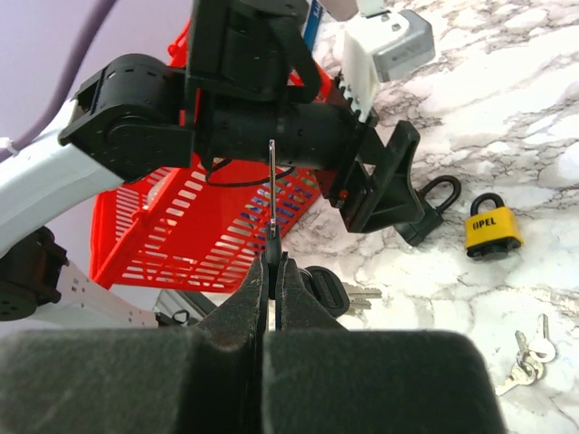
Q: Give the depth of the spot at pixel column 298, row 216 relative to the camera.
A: 58.1 cm
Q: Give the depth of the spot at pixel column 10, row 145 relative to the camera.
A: 26.1 cm
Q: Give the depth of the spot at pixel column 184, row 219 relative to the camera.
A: 48.3 cm
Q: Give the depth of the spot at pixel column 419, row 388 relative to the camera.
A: 3.0 cm
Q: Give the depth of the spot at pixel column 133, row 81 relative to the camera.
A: 23.3 cm
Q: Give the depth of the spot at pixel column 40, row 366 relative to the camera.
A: 3.2 cm
